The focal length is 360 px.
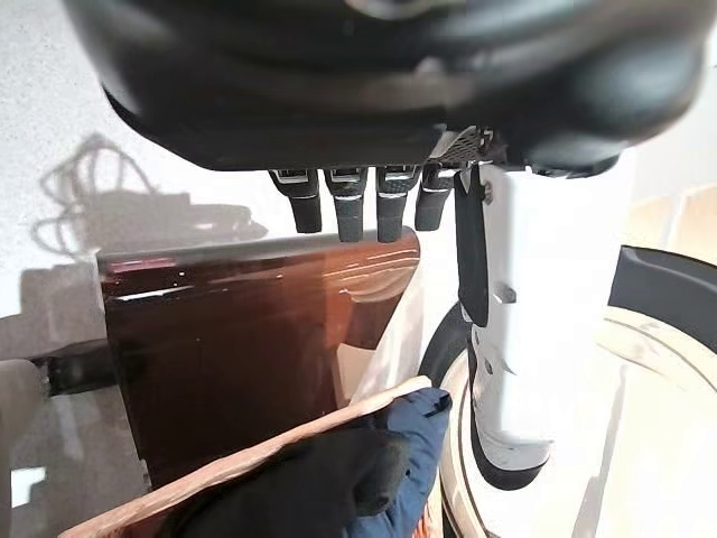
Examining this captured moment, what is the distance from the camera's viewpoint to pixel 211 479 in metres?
0.19

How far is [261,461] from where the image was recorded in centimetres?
20.4

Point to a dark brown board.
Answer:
(241, 336)
